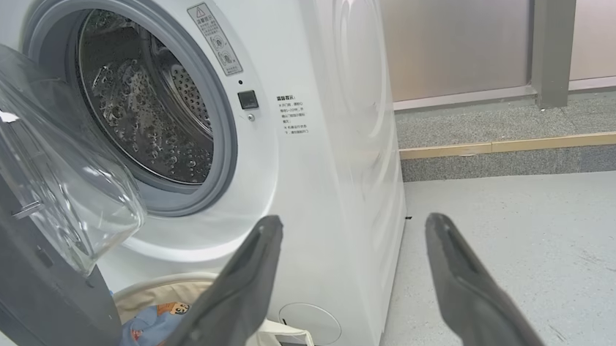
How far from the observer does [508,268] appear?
0.729 metres

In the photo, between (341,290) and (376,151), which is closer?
(341,290)

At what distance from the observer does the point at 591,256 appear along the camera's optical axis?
27.40 inches

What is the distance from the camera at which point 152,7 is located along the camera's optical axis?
454 mm

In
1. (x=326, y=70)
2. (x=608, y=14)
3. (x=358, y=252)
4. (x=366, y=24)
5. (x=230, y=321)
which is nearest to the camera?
(x=230, y=321)

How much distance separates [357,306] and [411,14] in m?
1.072

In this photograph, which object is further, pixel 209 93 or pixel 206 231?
pixel 206 231

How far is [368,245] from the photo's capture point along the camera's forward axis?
0.586 meters

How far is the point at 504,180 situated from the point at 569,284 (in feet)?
1.405

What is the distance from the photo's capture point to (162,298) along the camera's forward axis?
66.1 cm

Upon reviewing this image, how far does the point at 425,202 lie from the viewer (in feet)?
3.367

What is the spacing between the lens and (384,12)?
49.70 inches

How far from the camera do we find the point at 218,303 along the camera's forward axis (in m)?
0.078

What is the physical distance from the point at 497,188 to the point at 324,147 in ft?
2.525

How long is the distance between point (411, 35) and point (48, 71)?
109.7cm

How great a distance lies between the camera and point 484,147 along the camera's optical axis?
1.027 m

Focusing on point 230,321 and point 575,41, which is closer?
point 230,321

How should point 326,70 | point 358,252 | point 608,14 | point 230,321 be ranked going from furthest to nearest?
point 608,14 > point 358,252 > point 326,70 > point 230,321

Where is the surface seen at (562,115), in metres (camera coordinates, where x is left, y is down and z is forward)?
(-0.808, -0.185, 1.055)

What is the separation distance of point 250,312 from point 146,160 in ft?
2.181

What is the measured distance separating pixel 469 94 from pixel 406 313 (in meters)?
0.908

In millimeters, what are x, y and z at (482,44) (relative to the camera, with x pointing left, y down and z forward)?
(-620, -460, 1221)

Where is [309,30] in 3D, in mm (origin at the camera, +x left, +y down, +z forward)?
(-1, -158, 402)
